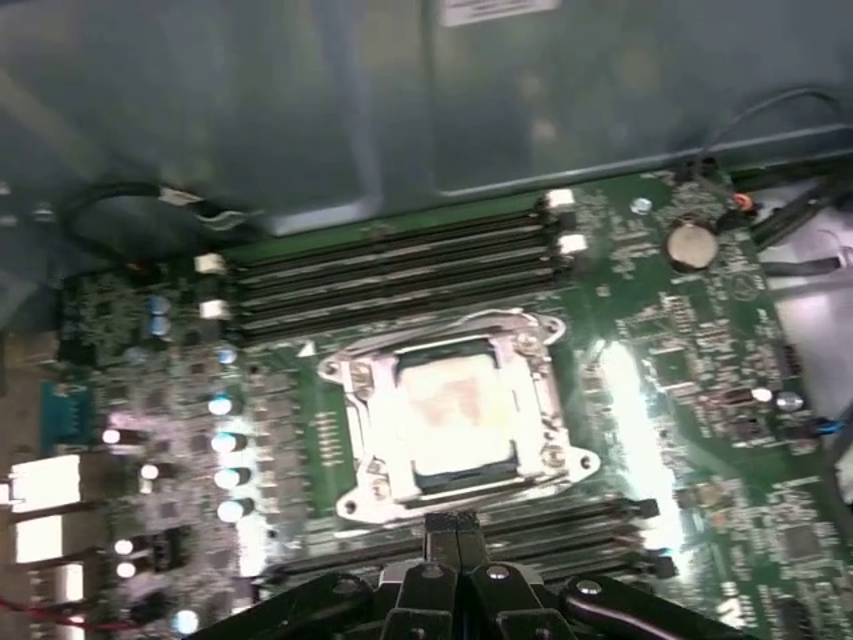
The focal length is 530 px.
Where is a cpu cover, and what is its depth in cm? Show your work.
Location: (533, 399)
Edges: (437, 324), (470, 503)
Apparent size = sqrt((470 - 437)^2 + (503 - 324)^2) = 182 px
Real size ≈ 7.2 cm
Depth = focal length * real size / apparent size = 530 * 7.2 / 182 = 21.0 cm
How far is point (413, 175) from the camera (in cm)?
21.1
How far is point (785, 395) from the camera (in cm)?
21.2
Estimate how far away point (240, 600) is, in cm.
19.9
